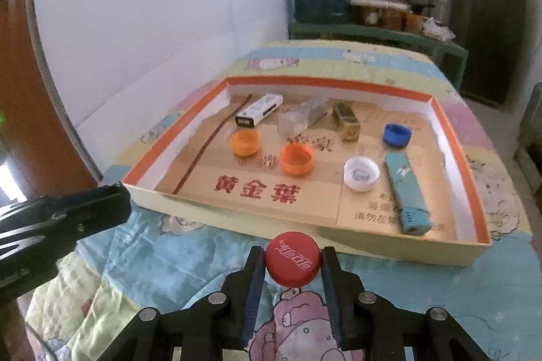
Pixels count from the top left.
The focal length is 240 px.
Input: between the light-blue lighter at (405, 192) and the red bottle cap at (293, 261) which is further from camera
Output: The light-blue lighter
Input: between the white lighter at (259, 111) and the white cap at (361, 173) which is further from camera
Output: The white lighter
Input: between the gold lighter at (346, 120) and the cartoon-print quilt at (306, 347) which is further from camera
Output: The gold lighter
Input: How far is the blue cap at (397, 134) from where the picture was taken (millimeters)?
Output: Approx. 221 millimeters
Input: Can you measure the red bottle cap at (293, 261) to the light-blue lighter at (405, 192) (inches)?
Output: Approx. 4.5 inches
